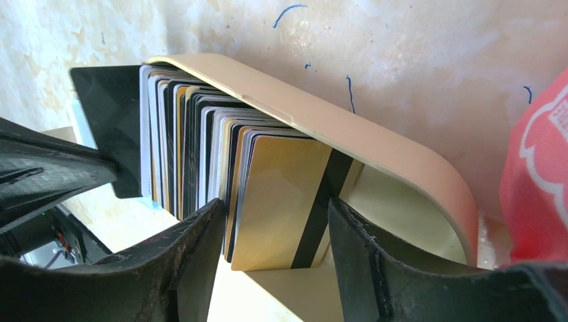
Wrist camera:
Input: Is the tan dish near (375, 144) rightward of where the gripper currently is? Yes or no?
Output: yes
